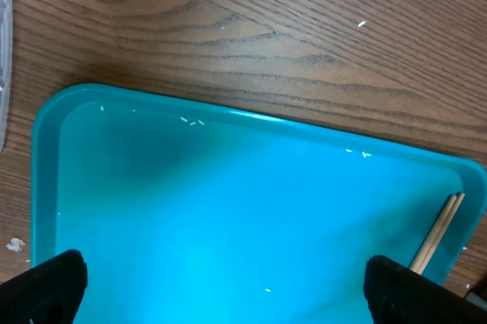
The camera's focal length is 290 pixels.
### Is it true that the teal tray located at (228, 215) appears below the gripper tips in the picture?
No

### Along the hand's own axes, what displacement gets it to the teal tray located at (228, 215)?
Right: 0.003 m; down: 0.093 m; forward: 0.153 m

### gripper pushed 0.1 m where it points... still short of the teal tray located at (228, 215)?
Yes

